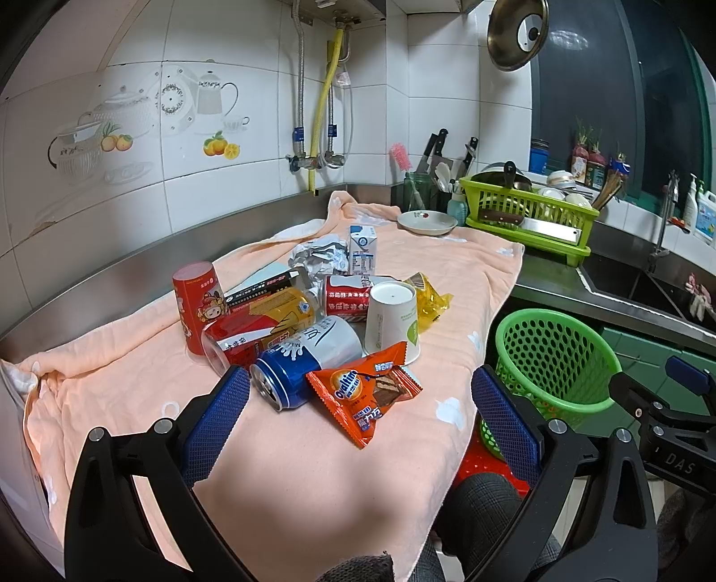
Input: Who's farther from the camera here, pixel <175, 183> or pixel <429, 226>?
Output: It would be pixel <429, 226>.
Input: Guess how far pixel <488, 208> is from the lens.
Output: Its depth is about 67.8cm.
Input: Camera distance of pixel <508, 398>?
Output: I'd estimate 8.1cm.
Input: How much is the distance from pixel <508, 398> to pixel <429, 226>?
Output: Approximately 76.6cm.
